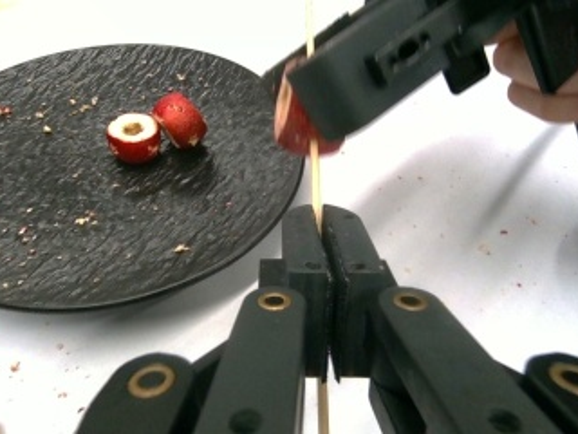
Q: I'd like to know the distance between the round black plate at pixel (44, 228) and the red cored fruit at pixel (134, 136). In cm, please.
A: The direct distance between the round black plate at pixel (44, 228) and the red cored fruit at pixel (134, 136) works out to 6 centimetres.
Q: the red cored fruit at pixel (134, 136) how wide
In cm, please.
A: The width of the red cored fruit at pixel (134, 136) is 3 centimetres.
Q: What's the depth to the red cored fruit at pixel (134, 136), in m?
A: The red cored fruit at pixel (134, 136) lies at roughly 0.21 metres from the camera.
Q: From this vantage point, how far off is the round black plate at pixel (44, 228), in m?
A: Along the camera's viewing axis, the round black plate at pixel (44, 228) is 0.19 metres out.
